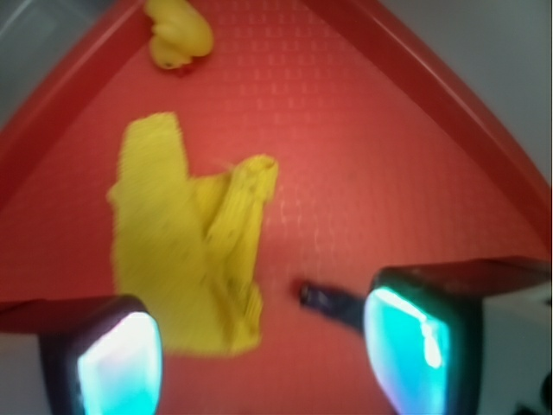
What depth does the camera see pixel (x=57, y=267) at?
about 14.1 cm

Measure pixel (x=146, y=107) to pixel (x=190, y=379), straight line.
about 14.1 cm

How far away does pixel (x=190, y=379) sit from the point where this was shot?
about 14.2 cm

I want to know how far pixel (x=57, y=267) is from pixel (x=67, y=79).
about 9.4 cm

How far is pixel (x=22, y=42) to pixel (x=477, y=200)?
about 28.1 cm

